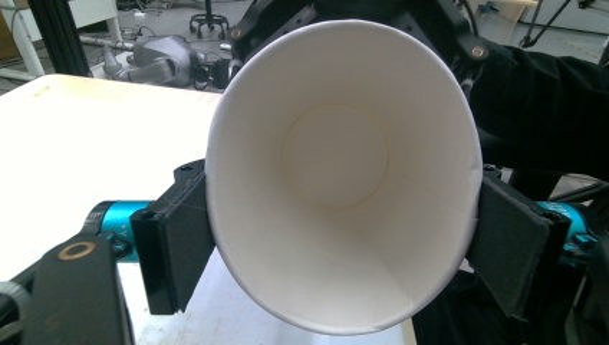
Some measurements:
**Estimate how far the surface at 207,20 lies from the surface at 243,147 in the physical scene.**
~313.1 centimeters

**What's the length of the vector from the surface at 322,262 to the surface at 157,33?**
~297.6 centimeters

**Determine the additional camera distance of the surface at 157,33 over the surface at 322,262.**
~244.5 centimeters

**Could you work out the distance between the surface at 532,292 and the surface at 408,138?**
~5.6 centimeters

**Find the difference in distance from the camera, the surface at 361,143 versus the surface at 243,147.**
~3.3 centimeters

